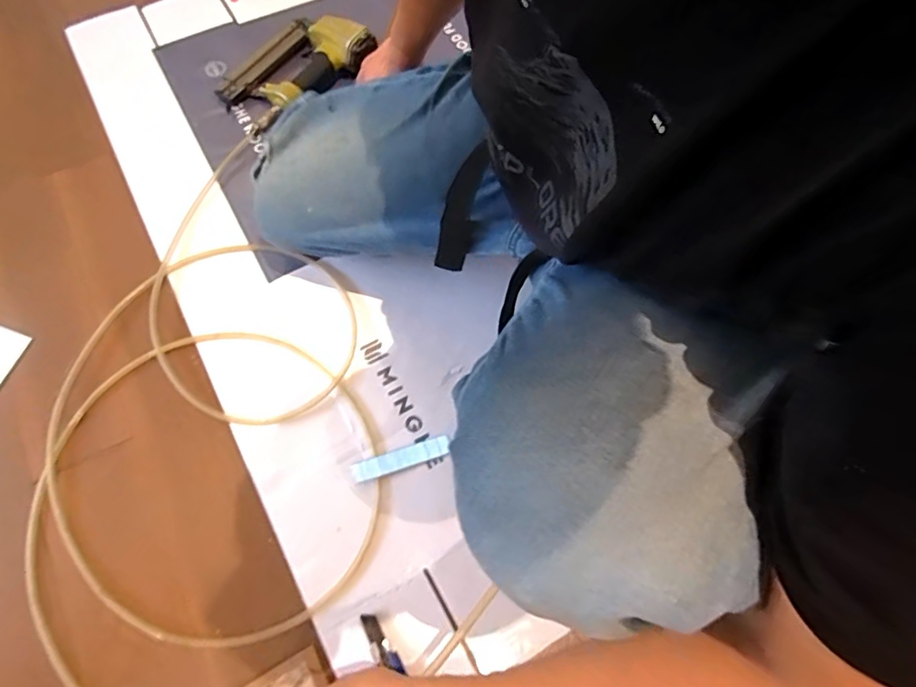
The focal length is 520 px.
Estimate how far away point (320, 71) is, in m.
0.861
